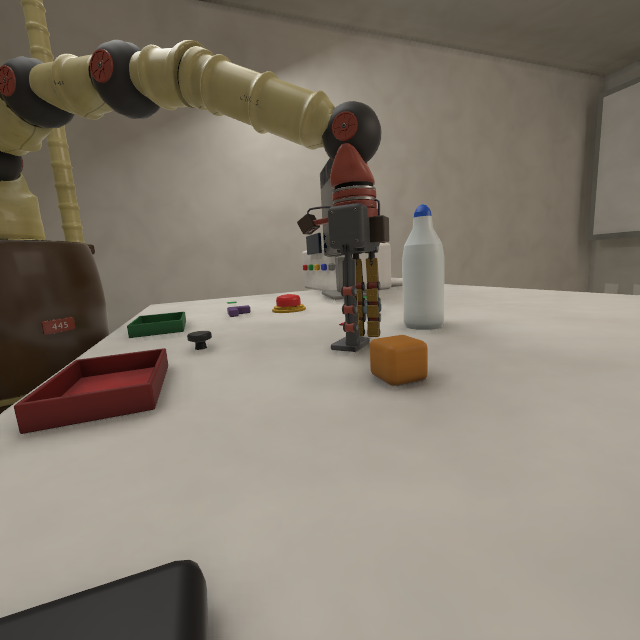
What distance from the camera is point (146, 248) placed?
2768mm

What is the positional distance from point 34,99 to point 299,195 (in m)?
2.672

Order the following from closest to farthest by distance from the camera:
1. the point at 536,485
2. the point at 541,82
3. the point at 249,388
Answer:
the point at 536,485
the point at 249,388
the point at 541,82

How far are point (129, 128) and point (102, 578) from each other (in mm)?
3266

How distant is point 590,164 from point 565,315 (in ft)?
17.243

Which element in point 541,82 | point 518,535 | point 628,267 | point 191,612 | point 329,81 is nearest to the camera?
point 191,612

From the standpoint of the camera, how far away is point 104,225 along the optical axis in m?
2.646

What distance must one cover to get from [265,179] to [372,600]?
3241 mm

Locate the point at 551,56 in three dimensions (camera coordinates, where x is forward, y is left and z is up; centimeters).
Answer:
(372.7, -260.0, 296.0)

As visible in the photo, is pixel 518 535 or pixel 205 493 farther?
pixel 205 493

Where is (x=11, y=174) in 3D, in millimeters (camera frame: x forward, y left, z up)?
(739, 687, 324)

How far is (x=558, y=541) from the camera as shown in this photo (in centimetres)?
15.4

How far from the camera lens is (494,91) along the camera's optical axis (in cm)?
372.0

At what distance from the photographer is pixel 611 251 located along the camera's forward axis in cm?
439.3

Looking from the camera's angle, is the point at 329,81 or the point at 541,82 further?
the point at 541,82

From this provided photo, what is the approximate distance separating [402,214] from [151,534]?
12.196 ft

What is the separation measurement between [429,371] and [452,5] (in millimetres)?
3862

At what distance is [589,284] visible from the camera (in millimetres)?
4686

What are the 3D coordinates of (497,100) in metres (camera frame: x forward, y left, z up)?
(3.750, -2.006, 2.481)

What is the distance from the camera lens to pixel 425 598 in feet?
0.435

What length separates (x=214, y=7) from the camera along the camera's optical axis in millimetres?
2693

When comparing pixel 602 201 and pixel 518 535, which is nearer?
pixel 518 535

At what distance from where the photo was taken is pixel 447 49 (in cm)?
345.1
